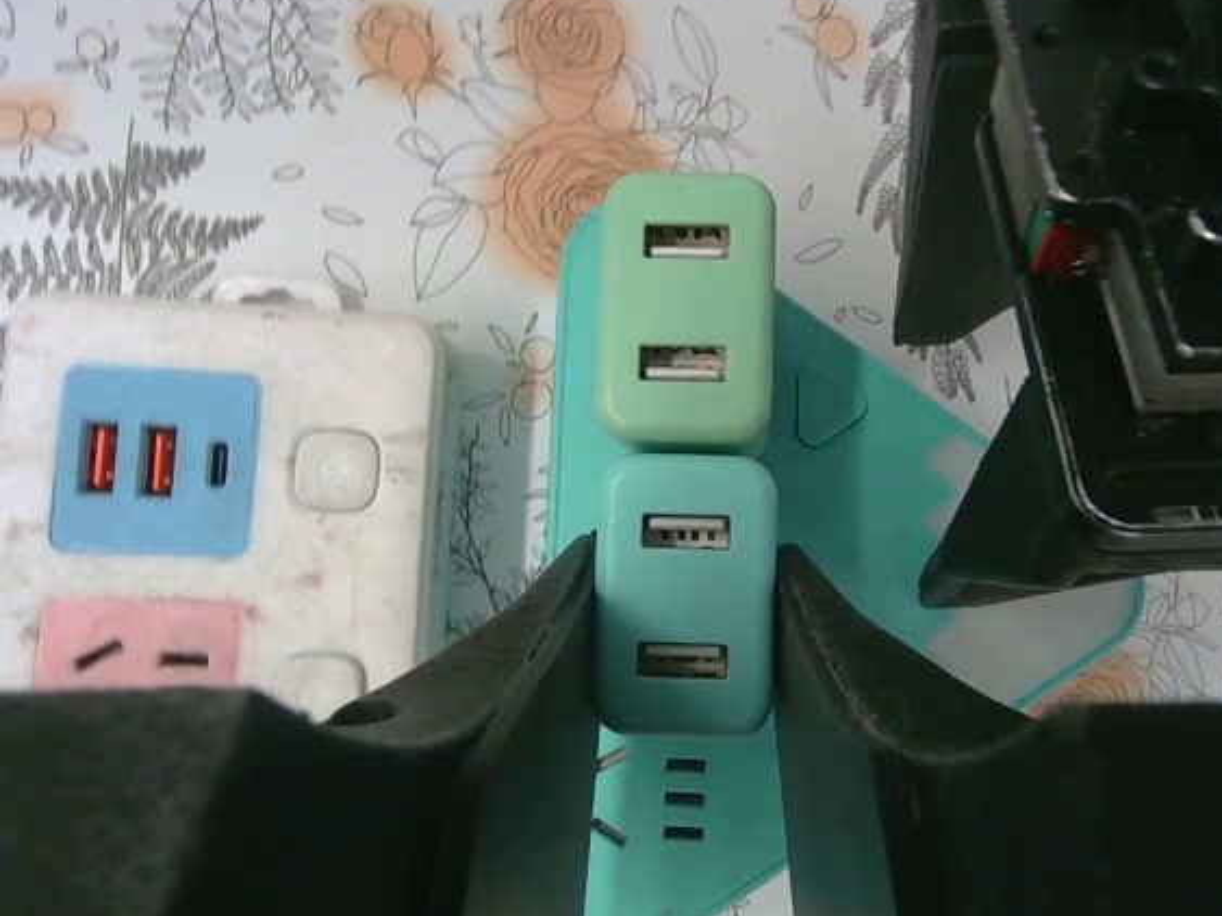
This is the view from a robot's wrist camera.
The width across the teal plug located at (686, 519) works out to 2.4 centimetres.
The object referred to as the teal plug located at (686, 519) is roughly 3.9 centimetres long.
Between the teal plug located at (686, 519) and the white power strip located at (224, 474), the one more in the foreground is the teal plug.
